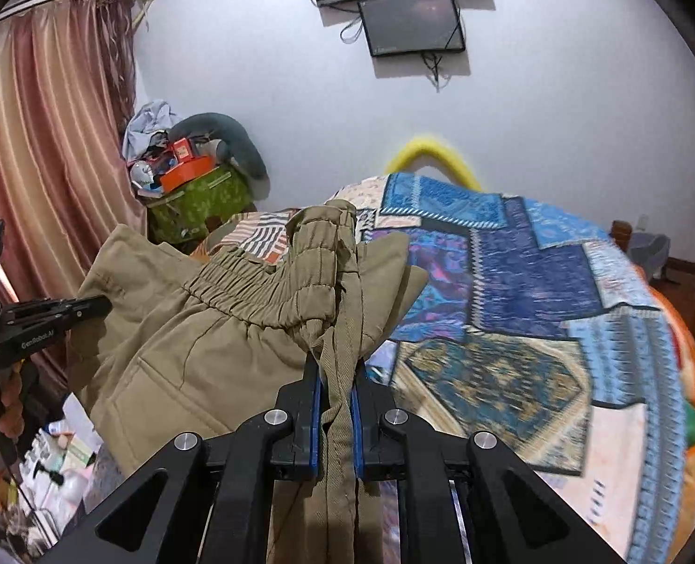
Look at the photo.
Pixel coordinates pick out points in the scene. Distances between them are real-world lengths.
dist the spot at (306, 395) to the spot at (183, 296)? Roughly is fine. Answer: 16 centimetres
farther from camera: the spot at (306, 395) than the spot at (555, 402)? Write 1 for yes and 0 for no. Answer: 0
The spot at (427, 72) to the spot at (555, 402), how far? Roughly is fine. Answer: 127 centimetres
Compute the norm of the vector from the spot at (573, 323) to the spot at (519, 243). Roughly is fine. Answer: 19 centimetres
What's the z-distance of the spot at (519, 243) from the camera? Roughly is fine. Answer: 44 centimetres
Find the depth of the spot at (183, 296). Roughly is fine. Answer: 19 centimetres
